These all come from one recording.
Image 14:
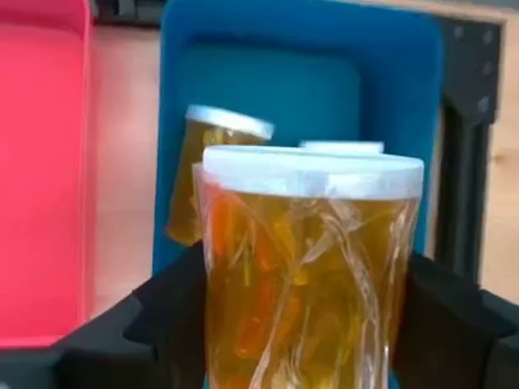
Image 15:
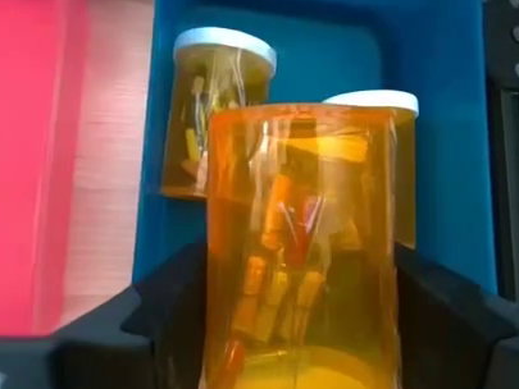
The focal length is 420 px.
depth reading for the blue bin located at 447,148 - 17.4 centimeters
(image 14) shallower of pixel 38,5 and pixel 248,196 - pixel 248,196
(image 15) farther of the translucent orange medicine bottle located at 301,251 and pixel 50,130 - pixel 50,130
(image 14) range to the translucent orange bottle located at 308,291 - 7.7 centimeters
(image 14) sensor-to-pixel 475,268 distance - 26.3 centimeters
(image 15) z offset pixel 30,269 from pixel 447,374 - 10.2 centimeters
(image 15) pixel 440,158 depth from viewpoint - 17.8 centimeters
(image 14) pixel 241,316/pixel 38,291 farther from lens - pixel 38,291
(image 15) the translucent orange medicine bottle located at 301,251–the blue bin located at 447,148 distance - 12.3 centimeters
